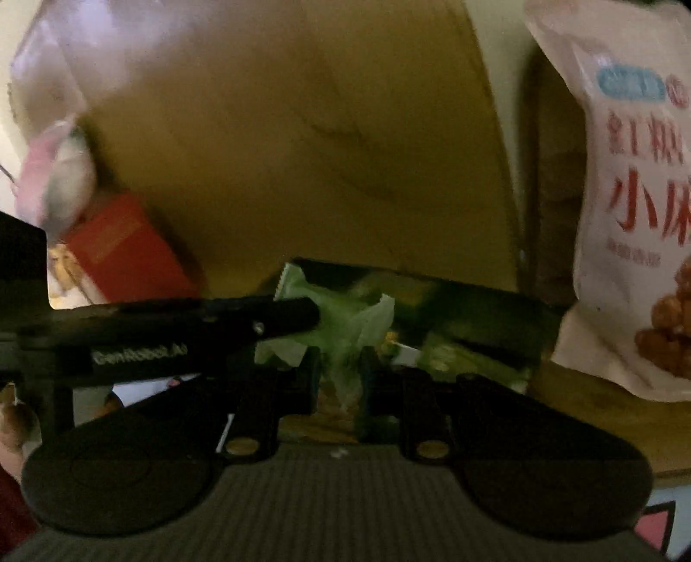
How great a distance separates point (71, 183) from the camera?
281mm

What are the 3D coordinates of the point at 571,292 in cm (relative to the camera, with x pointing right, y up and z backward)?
(16.6, -0.7, -18.7)

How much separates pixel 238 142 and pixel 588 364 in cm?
33.0

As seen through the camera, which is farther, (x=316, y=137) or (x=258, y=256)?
(x=258, y=256)

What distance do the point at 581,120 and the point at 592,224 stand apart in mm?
60

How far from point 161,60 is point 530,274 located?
0.385 meters

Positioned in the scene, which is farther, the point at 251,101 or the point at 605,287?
the point at 251,101

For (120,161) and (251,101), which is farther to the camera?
(120,161)

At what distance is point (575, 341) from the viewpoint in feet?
0.575

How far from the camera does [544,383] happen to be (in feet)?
0.597

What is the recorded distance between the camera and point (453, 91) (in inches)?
6.34

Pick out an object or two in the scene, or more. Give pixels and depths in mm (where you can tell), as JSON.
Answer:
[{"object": "pink-white bag", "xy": [60, 172]}, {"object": "red box", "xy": [125, 250], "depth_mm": 305}, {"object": "dark green box", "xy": [475, 320]}]

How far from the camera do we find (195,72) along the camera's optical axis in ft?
0.729

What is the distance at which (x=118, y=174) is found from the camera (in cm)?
37.2

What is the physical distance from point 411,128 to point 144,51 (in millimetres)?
281

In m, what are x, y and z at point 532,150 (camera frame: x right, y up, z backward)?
(0.128, 0.087, -0.173)

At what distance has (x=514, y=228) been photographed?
218mm

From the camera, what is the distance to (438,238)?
254 mm
